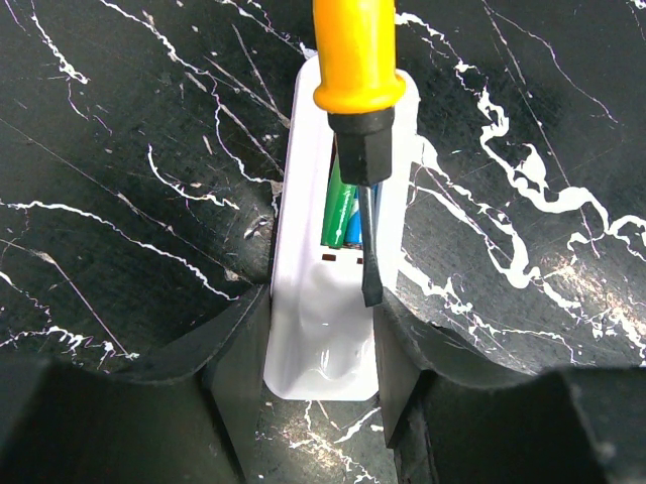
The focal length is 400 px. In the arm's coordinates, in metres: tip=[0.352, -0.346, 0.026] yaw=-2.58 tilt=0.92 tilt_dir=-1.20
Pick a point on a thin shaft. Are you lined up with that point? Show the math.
Thin shaft: pixel (370, 287)
Spot straight below the gripper: (319, 296)
Error right in the picture ≈ 0.014 m
Error up in the picture ≈ 0.004 m
Picture right, in the arm's axes = (cos(yaw), sin(yaw)) = (cos(-2.58), sin(-2.58)) = (-0.846, -0.533)
Picture up, in the arm's axes = (-sin(yaw), cos(yaw)) = (0.533, -0.846)
Move = error right * picture right + error up * picture up = 0.014 * (-0.846, -0.533) + 0.004 * (0.533, -0.846) = (-0.010, -0.011) m
Target = tip + move = (0.352, -0.346) + (-0.010, -0.011) = (0.342, -0.357) m
Distance to move = sqrt((-0.010)^2 + (-0.011)^2) = 0.015 m
Lined up (within 0.02 m)? 0.015 < 0.02, so yes
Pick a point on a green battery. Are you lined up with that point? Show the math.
Green battery: pixel (339, 201)
Spot straight below the gripper: (319, 296)
Error right in the picture ≈ 0.006 m
Error up in the picture ≈ 0.035 m
Picture right, in the arm's axes = (cos(yaw), sin(yaw)) = (cos(-2.58), sin(-2.58)) = (-0.846, -0.533)
Picture up, in the arm's axes = (-sin(yaw), cos(yaw)) = (0.533, -0.846)
Move = error right * picture right + error up * picture up = 0.006 * (-0.846, -0.533) + 0.035 * (0.533, -0.846) = (0.014, -0.033) m
Target = tip + move = (0.352, -0.346) + (0.014, -0.033) = (0.366, -0.379) m
Distance to move = sqrt(0.014^2 + (-0.033)^2) = 0.036 m
Lined up (within 0.02 m)? 0.036 >= 0.02, so no
